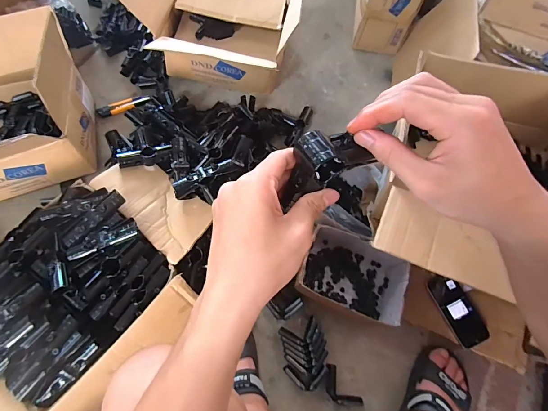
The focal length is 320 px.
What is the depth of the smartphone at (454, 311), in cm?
70.9
